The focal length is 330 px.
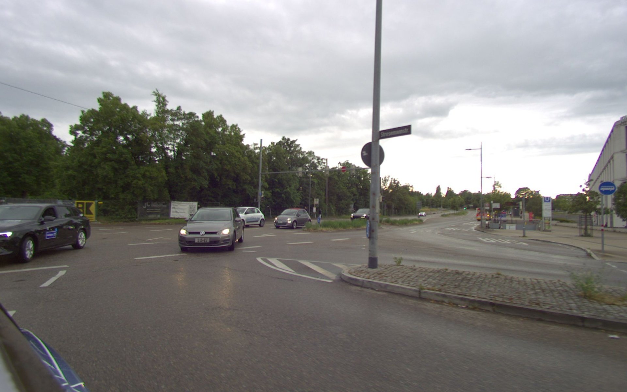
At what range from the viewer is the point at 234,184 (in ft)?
129

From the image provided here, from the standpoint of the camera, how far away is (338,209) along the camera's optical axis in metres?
70.7

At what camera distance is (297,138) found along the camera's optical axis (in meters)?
59.9

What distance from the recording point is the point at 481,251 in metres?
12.9

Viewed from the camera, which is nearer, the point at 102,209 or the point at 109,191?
the point at 102,209

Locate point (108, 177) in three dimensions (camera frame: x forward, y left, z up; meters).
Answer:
(29.33, 17.97, 1.51)

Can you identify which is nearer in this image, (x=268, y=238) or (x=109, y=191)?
(x=268, y=238)

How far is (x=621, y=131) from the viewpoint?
4800cm

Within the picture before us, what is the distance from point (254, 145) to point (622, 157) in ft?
177

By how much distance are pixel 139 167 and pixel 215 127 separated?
587 inches

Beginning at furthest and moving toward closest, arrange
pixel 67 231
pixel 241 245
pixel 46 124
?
pixel 46 124, pixel 241 245, pixel 67 231

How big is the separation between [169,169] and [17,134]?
1032 inches

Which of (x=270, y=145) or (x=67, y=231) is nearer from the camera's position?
(x=67, y=231)

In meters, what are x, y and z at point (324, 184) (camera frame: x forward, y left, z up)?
(65.87, -3.13, 2.05)

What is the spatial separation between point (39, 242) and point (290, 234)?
11.4 meters

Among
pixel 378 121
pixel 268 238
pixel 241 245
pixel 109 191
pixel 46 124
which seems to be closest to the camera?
pixel 378 121

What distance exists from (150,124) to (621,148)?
6343 centimetres

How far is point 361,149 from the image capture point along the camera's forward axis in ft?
24.6

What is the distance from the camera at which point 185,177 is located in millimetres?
33015

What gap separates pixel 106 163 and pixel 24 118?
2466 centimetres

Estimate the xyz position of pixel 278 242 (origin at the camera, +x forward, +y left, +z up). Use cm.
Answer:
(1322, 122, -189)

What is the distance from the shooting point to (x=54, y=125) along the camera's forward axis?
1705 inches

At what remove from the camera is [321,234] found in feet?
59.7
